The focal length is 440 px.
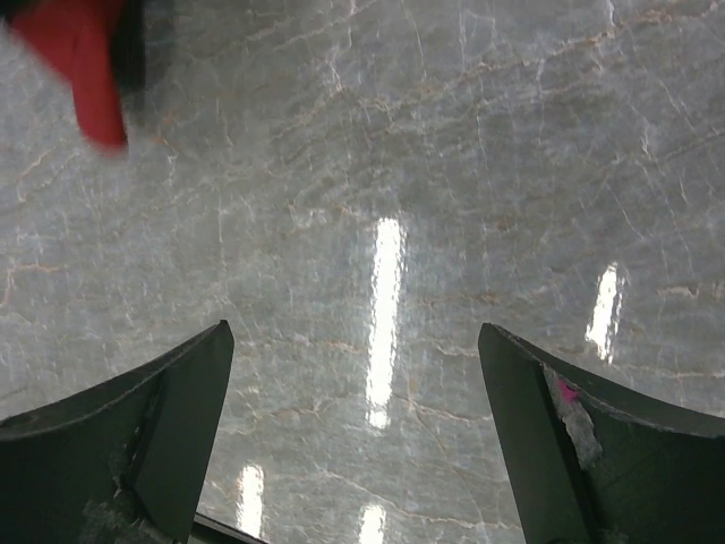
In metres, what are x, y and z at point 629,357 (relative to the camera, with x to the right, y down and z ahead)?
(0.136, 0.043, 0.221)

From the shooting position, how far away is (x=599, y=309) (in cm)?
22.4

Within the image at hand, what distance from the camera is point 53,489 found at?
6.3 cm

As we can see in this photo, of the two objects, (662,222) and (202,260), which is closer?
(662,222)

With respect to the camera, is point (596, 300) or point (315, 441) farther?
point (315, 441)

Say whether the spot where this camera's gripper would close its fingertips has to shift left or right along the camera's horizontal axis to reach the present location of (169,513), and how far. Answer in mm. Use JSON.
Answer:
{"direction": "left", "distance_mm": 42}

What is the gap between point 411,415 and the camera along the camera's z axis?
0.895 ft

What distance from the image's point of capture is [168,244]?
339 mm

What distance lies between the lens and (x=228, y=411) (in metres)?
0.333

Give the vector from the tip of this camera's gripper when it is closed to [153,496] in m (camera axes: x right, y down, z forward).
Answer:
(-0.042, 0.026, -0.057)

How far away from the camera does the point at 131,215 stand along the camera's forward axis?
0.352 m

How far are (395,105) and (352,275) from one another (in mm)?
104

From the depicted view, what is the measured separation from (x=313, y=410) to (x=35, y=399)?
0.322 m

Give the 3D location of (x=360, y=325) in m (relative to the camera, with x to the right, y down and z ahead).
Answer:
(0.000, 0.033, 0.280)

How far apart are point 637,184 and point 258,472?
1.005 ft

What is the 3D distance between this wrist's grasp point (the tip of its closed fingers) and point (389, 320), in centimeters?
12.5

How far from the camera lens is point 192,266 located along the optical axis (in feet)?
1.090

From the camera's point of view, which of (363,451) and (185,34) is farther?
(185,34)

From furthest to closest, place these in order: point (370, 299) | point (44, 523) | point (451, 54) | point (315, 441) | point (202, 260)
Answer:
point (202, 260)
point (315, 441)
point (370, 299)
point (451, 54)
point (44, 523)

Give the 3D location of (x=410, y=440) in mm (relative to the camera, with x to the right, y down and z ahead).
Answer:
(31, 104, 275)

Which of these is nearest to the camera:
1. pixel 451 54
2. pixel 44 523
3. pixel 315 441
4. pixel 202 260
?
pixel 44 523

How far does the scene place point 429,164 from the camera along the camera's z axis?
252mm

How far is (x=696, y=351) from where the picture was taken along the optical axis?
20.9 centimetres

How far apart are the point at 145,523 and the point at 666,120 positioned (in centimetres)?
25.1

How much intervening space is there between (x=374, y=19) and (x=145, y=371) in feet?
0.774

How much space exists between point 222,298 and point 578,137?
0.249 metres

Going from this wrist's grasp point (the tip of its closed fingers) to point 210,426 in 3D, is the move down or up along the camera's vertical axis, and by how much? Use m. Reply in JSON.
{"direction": "down", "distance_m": 0.024}
